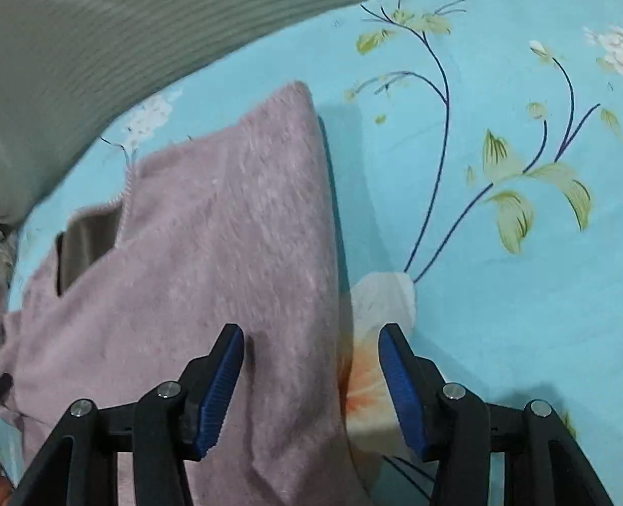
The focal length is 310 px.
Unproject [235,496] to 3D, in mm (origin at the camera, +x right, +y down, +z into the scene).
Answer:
(-30, 98, 94)

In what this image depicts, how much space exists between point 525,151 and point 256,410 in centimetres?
14.8

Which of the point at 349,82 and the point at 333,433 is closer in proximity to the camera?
the point at 333,433

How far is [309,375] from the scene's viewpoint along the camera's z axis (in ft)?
0.33

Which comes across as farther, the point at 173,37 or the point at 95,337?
the point at 173,37

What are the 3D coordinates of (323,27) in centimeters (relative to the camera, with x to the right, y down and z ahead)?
(1.0, -17.2, 19.2)

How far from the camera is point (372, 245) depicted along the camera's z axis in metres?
0.12

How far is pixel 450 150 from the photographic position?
0.12m

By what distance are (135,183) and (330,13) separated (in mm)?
207

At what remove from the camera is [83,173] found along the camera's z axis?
0.29 m

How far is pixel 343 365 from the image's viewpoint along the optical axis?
111 millimetres

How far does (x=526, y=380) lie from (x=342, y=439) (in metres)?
0.07

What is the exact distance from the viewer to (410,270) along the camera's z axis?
0.11 m

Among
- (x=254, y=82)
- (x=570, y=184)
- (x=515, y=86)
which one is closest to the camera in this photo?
(x=570, y=184)

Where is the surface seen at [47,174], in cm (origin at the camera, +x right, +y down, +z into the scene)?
(-38.4, -11.4, 32.0)

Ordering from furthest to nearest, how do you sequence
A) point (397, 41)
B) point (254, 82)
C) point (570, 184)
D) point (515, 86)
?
point (254, 82) → point (397, 41) → point (515, 86) → point (570, 184)

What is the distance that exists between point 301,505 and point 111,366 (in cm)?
14.7

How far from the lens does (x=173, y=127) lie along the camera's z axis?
22.6cm

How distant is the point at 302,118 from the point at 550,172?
0.369 feet

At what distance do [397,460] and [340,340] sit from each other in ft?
0.17

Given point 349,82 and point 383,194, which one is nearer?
point 383,194

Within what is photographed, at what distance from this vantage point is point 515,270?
93 millimetres

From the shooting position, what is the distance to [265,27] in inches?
8.60
